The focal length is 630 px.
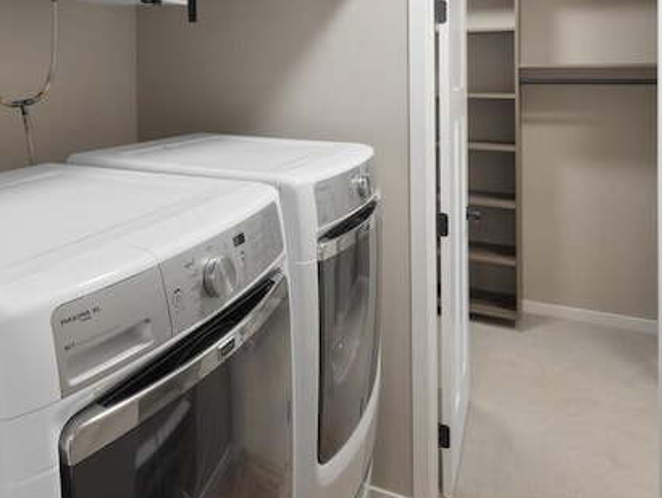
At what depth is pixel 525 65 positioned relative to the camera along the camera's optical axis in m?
3.76

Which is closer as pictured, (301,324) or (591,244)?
(301,324)

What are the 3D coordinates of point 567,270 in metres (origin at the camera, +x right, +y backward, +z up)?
(1.52, -4.12, -0.14)

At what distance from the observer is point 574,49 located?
3740 mm

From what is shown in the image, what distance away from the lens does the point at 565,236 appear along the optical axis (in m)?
4.06

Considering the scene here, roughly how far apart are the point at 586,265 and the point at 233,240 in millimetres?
3561

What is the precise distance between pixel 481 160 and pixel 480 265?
2.28ft

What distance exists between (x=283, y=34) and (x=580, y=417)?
2.22 metres

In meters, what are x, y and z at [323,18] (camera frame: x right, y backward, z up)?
(-0.03, -2.11, 0.78)

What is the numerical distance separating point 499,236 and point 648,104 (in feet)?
3.84

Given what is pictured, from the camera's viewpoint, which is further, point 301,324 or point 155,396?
point 301,324

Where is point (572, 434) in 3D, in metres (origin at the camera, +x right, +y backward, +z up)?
(1.08, -2.91, -0.82)

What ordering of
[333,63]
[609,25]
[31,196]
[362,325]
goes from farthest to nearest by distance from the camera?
[609,25]
[333,63]
[362,325]
[31,196]

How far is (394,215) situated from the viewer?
215 cm

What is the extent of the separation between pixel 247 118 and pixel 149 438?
5.44 feet

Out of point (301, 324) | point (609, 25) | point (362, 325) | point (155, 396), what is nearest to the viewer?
point (155, 396)

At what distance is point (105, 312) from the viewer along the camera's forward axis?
71 centimetres

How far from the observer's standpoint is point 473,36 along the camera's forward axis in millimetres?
3963

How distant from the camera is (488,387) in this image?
10.9 feet

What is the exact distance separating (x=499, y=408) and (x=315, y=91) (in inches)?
72.3

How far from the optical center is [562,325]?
4.07 metres

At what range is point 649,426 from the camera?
2967mm

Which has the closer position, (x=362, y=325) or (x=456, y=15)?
(x=362, y=325)
